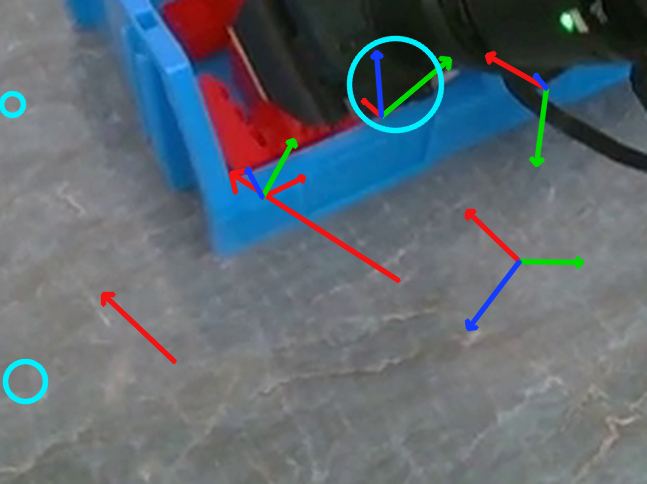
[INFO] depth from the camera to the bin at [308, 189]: 43.6 centimetres
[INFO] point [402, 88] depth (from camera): 34.9 centimetres
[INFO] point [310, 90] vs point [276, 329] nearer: point [310, 90]
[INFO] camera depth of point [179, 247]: 46.8 centimetres
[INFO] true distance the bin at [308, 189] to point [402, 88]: 9.9 centimetres
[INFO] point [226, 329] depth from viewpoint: 44.3 centimetres
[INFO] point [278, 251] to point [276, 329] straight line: 4.1 centimetres
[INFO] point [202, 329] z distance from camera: 44.2 centimetres
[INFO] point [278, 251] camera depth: 46.7 centimetres
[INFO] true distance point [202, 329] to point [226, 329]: 1.1 centimetres
